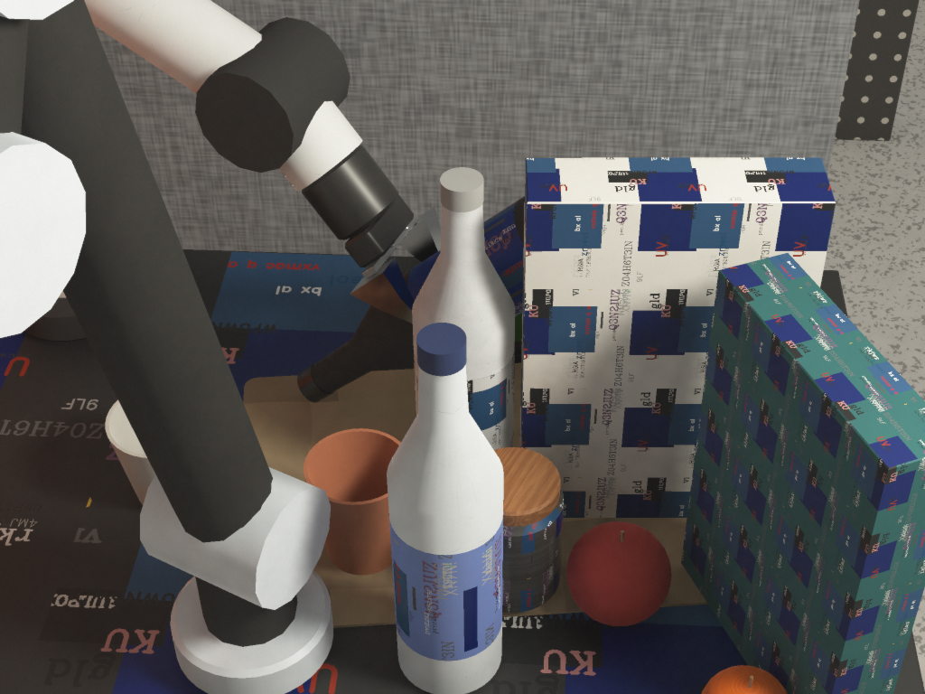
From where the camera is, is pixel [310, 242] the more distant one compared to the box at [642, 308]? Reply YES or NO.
YES.

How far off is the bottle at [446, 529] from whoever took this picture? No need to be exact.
The image puts the bottle at [446, 529] at a depth of 94 centimeters.

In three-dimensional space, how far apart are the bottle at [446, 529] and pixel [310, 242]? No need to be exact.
Going straight from the bottle at [446, 529] to pixel [310, 242] covers 78 centimeters.

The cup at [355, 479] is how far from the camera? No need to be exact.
In camera coordinates, the cup at [355, 479] has a depth of 115 centimeters.

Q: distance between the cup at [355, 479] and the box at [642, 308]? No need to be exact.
In the real scene, the cup at [355, 479] and the box at [642, 308] are separated by 27 centimeters, point to point.

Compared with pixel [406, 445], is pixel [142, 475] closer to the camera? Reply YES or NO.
NO.

